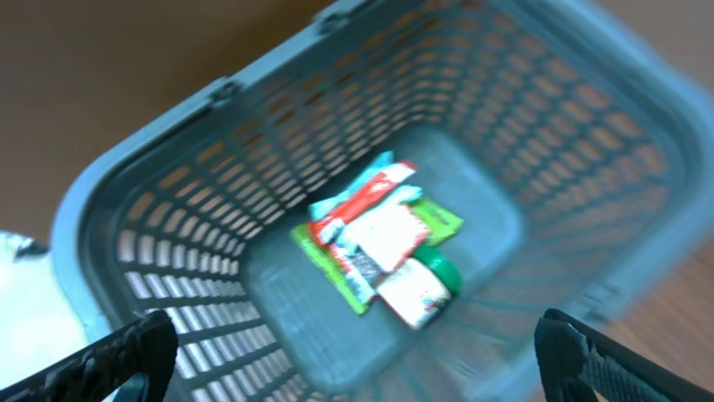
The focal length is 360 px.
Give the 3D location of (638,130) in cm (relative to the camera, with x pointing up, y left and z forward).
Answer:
(5.8, -22.7, 29.1)

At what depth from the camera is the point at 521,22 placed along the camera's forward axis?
0.32 metres

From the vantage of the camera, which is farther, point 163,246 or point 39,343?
point 39,343

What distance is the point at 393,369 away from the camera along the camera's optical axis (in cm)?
44.6

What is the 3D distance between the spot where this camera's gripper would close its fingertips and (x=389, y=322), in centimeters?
38.8

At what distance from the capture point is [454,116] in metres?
0.49

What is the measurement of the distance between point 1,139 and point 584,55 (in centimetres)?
49.9

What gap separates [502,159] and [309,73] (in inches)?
10.80

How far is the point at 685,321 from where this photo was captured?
46.7 centimetres

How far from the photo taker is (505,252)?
0.48 meters

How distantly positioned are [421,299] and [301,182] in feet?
0.66

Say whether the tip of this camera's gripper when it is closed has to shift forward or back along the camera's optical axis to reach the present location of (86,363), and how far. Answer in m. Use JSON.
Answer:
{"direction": "back", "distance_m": 0.028}

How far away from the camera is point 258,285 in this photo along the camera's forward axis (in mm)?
482

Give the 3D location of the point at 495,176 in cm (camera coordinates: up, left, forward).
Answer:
(3.4, -18.8, 49.7)

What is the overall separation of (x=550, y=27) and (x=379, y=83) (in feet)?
0.56

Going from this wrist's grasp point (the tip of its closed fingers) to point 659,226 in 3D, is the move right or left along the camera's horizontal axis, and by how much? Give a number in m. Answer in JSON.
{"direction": "right", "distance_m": 0.205}

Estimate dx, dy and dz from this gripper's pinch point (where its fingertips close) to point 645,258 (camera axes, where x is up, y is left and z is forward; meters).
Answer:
(-0.002, -0.180, 0.129)

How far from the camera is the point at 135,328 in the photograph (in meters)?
0.08

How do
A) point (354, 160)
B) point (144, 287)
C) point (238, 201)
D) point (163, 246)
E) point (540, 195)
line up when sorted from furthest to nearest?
point (354, 160) > point (540, 195) > point (238, 201) > point (163, 246) > point (144, 287)

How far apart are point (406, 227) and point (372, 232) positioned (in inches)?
1.70

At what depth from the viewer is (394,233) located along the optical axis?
44.6 cm

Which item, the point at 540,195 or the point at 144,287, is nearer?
the point at 144,287

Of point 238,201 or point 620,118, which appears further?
point 238,201

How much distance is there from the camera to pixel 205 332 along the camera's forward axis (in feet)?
1.09

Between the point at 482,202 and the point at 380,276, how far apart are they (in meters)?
0.18

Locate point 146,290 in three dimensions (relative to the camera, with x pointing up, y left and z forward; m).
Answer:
(-0.074, 0.176, 0.299)

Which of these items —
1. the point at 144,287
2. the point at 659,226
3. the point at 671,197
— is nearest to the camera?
the point at 659,226
